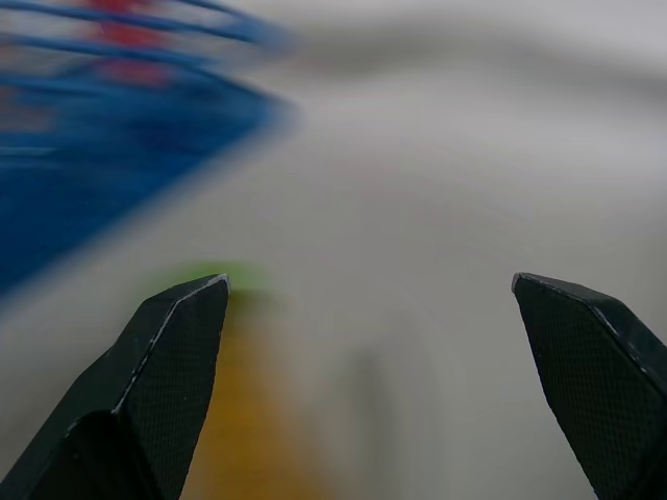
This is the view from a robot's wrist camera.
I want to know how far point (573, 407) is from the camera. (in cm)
7.6 cm.
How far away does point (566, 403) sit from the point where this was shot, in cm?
7.9 cm.
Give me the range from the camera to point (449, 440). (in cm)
11.6 cm.
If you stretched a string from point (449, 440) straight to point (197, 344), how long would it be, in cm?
7.8 cm.
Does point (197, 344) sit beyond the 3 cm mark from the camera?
Yep.
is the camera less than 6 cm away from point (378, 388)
Nope.
